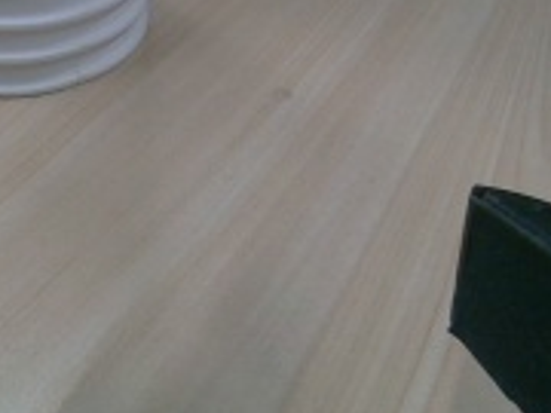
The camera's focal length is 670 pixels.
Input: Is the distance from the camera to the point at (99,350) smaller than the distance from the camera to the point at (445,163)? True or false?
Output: true
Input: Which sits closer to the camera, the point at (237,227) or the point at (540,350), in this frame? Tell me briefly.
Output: It looks like the point at (540,350) is nearer.
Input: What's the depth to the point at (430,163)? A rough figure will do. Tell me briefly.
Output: The depth is 20 cm.
